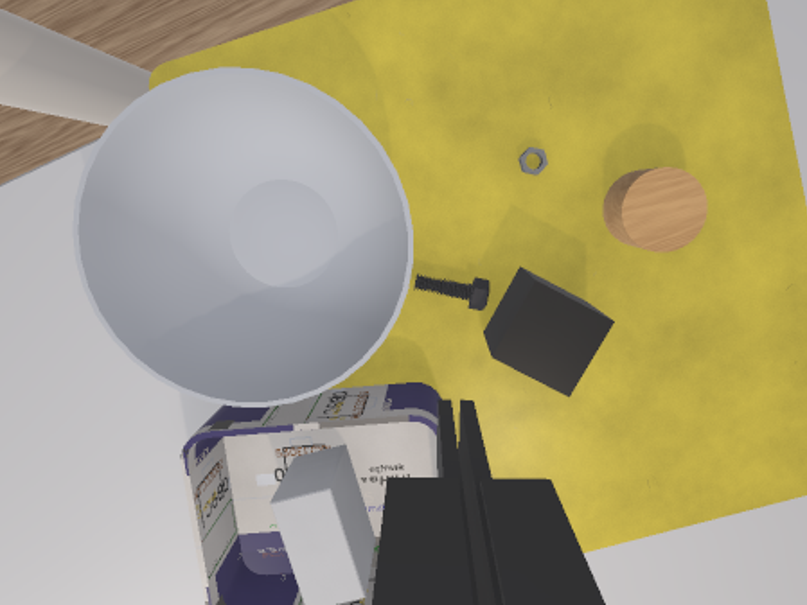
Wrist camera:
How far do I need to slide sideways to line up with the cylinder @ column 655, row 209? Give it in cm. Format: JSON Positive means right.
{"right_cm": 13.1}
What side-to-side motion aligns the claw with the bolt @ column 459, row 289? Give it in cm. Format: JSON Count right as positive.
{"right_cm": 1.5}
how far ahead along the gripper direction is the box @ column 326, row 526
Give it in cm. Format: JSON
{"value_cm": 14.5}
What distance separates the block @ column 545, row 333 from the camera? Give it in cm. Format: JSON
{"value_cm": 28.3}
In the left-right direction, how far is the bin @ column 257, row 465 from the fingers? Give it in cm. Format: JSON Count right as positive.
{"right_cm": -12.8}
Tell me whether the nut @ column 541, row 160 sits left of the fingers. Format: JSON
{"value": false}
